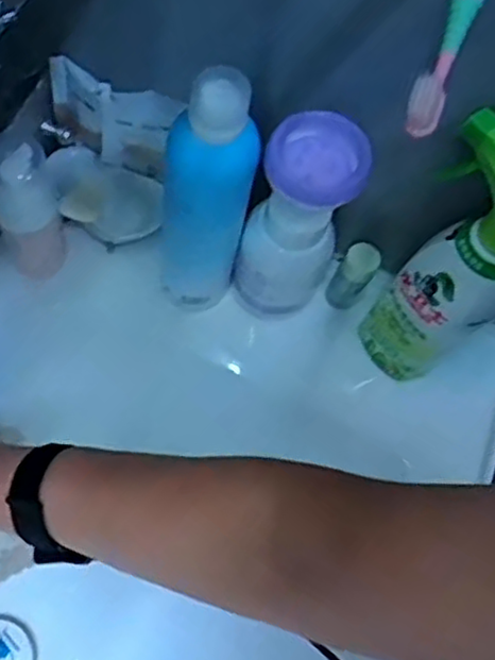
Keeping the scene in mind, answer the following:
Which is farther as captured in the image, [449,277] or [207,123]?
[449,277]

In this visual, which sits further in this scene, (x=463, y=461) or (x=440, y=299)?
(x=463, y=461)

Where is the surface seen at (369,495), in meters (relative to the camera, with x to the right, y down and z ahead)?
(0.054, 0.075, 0.345)

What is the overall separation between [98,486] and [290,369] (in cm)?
23.1

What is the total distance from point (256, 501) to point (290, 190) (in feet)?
0.68

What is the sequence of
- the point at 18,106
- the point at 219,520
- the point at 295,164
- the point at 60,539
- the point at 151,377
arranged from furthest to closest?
the point at 151,377 → the point at 18,106 → the point at 295,164 → the point at 60,539 → the point at 219,520

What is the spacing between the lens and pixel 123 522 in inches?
15.49

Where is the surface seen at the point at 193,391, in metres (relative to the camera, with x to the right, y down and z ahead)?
(-0.045, 0.049, 0.587)

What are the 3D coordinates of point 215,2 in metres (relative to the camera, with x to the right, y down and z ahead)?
(-0.020, -0.206, 0.444)

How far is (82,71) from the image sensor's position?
516 mm

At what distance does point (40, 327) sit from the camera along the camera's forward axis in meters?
0.58

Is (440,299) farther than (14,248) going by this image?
No

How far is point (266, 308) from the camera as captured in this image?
1.894ft

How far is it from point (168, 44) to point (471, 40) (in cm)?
20.1

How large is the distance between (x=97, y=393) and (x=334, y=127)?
0.932 ft

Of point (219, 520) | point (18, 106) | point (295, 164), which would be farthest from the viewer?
point (18, 106)

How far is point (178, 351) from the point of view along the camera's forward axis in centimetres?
58.5

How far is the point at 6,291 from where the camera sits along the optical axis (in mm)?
568

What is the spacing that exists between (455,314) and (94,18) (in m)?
0.32

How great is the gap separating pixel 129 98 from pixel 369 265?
21.9 cm

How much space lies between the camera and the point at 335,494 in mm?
354

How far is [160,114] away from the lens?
1.711 ft

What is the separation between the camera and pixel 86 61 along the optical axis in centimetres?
52.0
